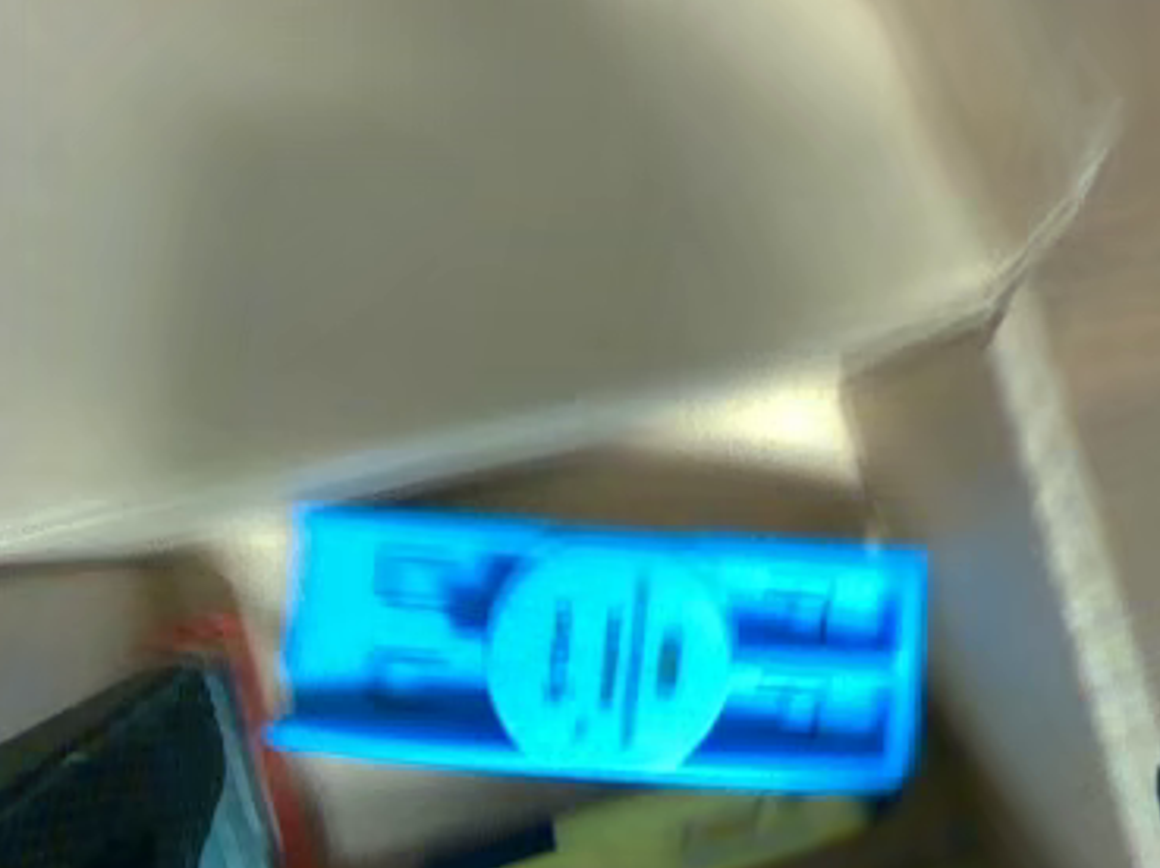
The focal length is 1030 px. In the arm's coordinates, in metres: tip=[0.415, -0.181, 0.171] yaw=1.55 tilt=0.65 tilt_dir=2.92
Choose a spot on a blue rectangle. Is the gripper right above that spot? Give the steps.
Blue rectangle: at (595, 652)
Where the gripper would land: (581, 620)
Offset right in the picture ≈ 0.003 m
Offset up in the picture ≈ -0.007 m
Picture right, in the arm's axes = (cos(yaw), sin(yaw)) = (cos(1.55), sin(1.55)) = (0.021, 1.000)
Picture up, in the arm's axes = (-sin(yaw), cos(yaw)) = (-1.000, 0.021)
Move = offset right · picture right + offset up · picture up = 0.003 · (0.021, 1.000) + (-0.007) · (-1.000, 0.021) = (0.007, 0.003) m
New position = tip + move = (0.415, -0.181) + (0.007, 0.003) = (0.422, -0.178) m
Length of the move = √(0.007² + 0.003²) = 0.008 m
Lined up (within 0.02 m)? 0.008 < 0.02, so yes
